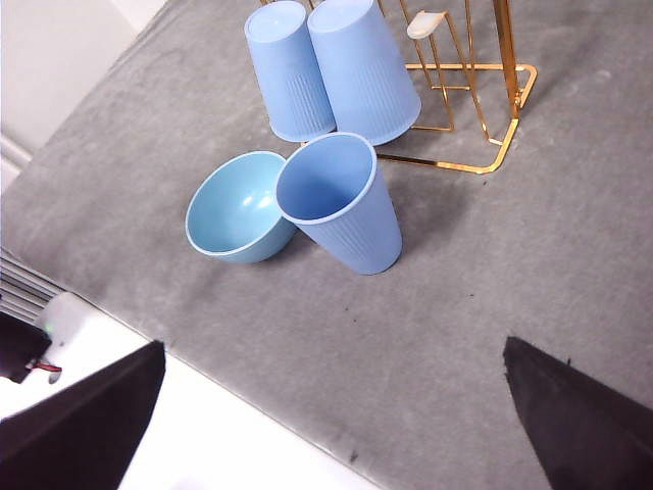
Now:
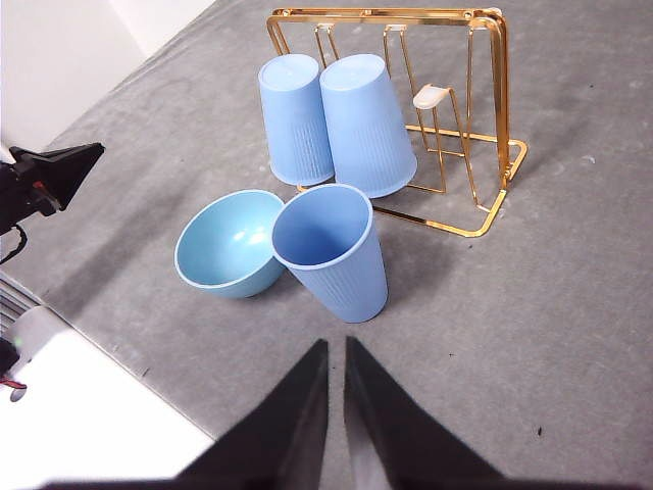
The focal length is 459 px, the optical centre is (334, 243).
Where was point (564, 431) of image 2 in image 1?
[595, 359]
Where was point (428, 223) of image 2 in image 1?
[438, 164]
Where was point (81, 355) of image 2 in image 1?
[110, 334]
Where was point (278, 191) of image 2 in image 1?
[281, 150]
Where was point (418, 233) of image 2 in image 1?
[429, 176]
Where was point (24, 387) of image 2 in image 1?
[60, 369]
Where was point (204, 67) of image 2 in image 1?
[195, 34]
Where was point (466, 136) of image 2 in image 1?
[470, 67]
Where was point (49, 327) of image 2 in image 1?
[76, 310]
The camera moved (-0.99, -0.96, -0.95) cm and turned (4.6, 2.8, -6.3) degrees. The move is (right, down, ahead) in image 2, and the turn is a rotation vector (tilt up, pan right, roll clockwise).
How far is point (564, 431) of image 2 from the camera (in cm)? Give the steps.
Same point in image 1: (595, 359)
Lens distortion: small
Corrected for the turn = (595, 359) rotated by (-4.6, -2.8, 6.3) degrees = (556, 423)
Shift in x = 556 - 564 = -8 px, too small to triangulate
Depth by eye ~ 31.0 cm
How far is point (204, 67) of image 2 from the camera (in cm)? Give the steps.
Same point in image 1: (195, 34)
Lens distortion: small
Corrected for the turn = (195, 34) rotated by (-4.6, -2.8, 6.3) degrees = (197, 60)
Shift in x = 197 - 204 = -7 px, too small to triangulate
Depth by eye ~ 82.3 cm
